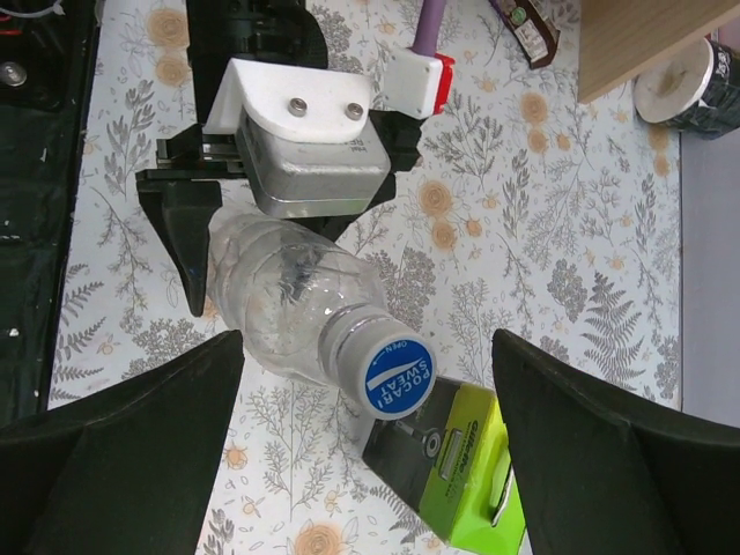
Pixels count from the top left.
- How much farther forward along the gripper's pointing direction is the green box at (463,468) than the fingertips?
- 1.5 centimeters
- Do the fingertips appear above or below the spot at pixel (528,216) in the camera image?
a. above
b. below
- b
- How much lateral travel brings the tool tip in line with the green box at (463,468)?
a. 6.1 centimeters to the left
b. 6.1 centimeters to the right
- b
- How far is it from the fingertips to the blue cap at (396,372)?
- 1.5 centimeters
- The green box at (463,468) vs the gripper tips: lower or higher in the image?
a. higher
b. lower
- b
